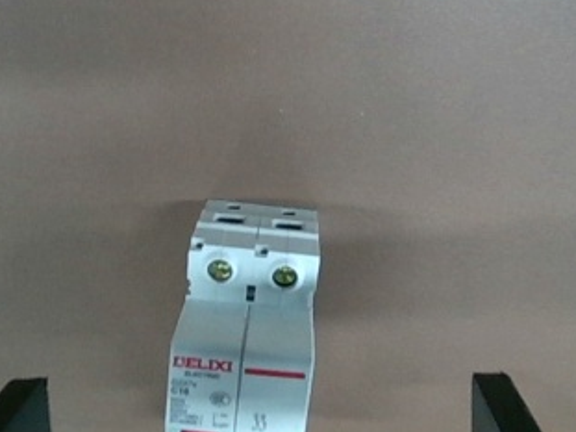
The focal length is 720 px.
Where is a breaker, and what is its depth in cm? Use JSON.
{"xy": [243, 342], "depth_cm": 18.4}
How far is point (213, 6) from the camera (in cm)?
22.2
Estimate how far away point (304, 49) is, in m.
0.225
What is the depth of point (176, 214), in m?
0.238
